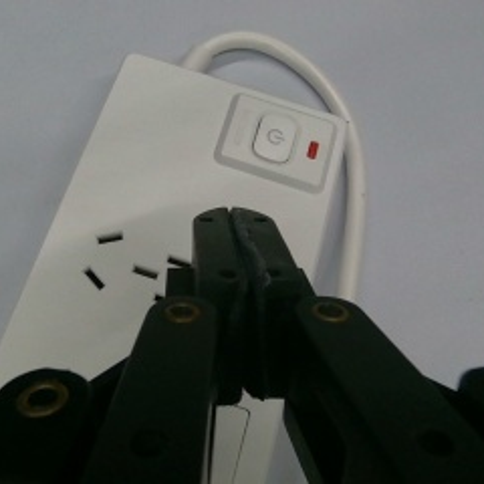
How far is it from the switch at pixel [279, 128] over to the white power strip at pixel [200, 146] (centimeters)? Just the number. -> 2.8
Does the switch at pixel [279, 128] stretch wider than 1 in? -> no
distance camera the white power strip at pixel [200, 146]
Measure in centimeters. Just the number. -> 14.9
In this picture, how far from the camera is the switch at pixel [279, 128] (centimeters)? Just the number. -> 15.0
